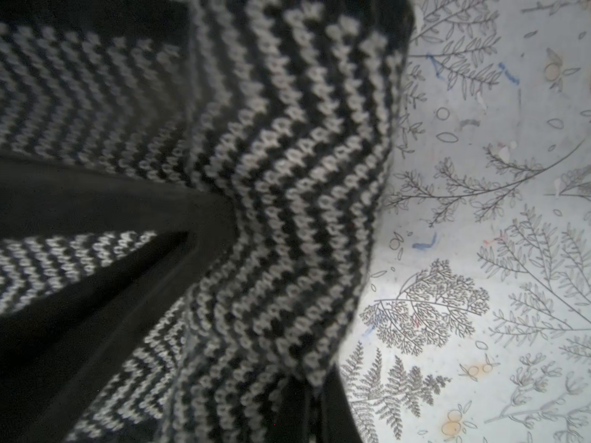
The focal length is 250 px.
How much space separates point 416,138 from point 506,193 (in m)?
0.06

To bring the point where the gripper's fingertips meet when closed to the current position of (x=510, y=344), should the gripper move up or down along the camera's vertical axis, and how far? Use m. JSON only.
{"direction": "down", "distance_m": 0.021}

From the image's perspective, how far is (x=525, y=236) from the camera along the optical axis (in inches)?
5.16

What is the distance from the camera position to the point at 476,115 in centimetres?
12.0

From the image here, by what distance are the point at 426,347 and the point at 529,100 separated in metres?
0.14

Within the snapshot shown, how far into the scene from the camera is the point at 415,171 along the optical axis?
0.418 feet

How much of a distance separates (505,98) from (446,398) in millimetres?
171

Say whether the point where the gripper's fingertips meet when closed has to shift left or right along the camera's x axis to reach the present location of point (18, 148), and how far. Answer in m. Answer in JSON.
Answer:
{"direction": "left", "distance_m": 0.141}

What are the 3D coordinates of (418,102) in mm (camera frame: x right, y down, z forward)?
(62, -56, 120)

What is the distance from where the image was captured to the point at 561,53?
11.2 cm

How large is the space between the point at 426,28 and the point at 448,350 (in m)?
0.17

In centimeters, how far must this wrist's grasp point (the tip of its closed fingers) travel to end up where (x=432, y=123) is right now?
11.9

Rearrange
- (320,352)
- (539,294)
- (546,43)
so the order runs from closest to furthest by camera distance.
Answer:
1. (320,352)
2. (546,43)
3. (539,294)

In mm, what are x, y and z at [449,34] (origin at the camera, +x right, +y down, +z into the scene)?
(74, -83, 113)

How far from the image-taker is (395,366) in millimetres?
152

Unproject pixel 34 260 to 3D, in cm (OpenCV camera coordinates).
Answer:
(-13.0, 1.8, 13.4)

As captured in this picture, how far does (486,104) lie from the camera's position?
11.8 cm

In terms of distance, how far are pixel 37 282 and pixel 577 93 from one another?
0.29m

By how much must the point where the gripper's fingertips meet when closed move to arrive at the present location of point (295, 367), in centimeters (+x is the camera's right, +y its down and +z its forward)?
(-0.8, -0.5, -1.2)

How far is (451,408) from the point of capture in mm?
157

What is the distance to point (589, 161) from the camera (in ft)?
0.40

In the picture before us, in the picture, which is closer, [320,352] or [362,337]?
[320,352]

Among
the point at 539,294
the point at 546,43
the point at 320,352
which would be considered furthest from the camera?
the point at 539,294

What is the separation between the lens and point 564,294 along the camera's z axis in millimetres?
137

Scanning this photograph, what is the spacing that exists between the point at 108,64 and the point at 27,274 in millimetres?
106

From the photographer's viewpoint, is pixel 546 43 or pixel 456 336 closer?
pixel 546 43

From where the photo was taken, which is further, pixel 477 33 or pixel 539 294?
pixel 539 294
